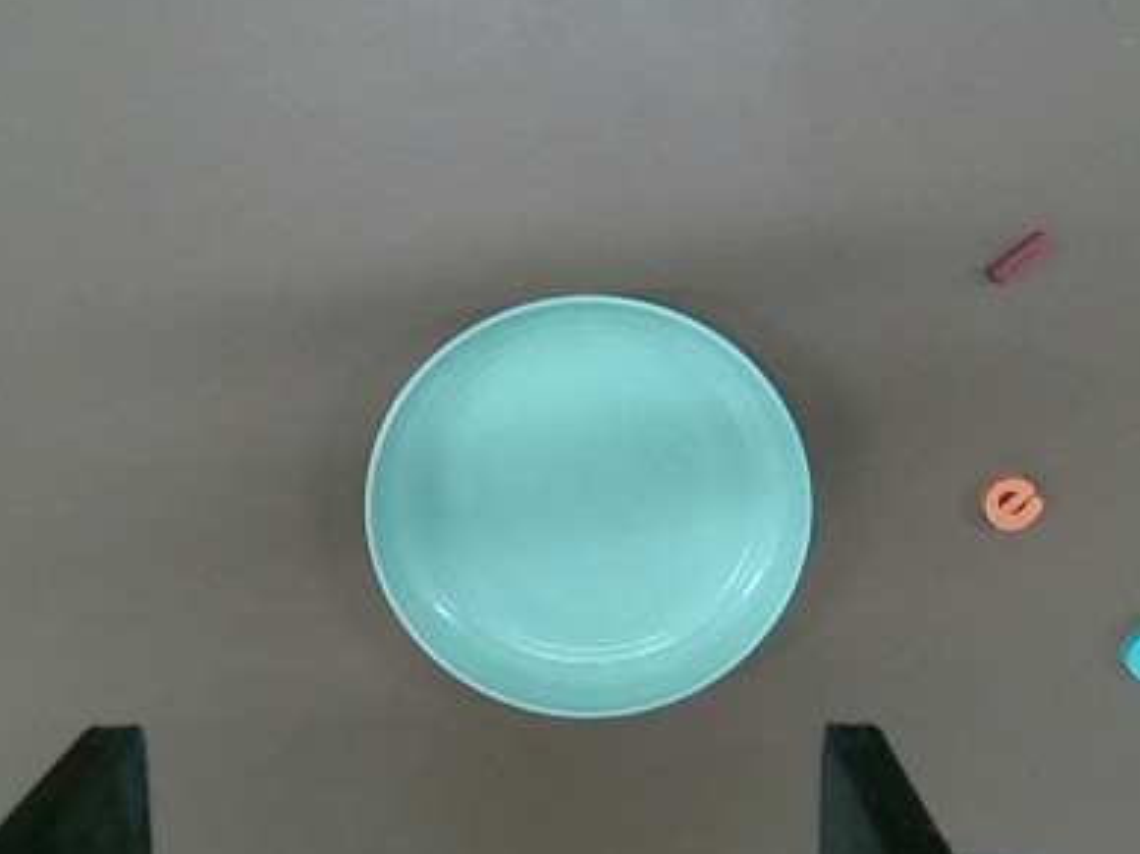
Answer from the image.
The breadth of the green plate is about 20 cm.
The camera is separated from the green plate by 52 cm.
